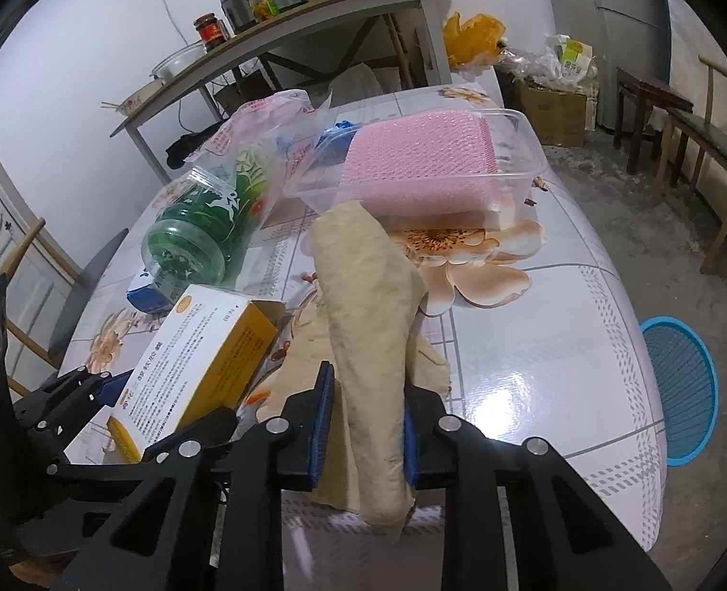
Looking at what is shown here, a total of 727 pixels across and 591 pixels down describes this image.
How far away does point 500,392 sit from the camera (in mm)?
111

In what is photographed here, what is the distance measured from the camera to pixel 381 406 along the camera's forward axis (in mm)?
99

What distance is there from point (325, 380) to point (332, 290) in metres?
0.044

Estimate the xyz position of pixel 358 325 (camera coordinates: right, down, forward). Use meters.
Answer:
(-0.002, 0.012, 0.120)

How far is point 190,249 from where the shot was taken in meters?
0.176

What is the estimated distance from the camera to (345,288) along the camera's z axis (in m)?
0.130

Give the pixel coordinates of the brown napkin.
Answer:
(369, 327)

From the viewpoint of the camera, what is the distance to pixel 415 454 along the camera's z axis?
69 mm

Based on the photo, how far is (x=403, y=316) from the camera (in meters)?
0.123

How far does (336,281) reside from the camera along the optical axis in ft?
0.436

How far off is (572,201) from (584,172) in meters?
1.091

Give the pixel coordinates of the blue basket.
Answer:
(679, 389)

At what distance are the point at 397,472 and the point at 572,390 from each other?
0.269ft

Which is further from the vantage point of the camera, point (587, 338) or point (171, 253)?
point (171, 253)

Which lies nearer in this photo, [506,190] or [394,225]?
[506,190]

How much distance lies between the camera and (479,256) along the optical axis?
0.517 feet

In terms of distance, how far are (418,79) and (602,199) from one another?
3.393ft

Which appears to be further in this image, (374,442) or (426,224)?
(426,224)

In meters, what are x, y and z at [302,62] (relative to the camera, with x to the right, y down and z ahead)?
(-0.345, -1.350, 1.282)
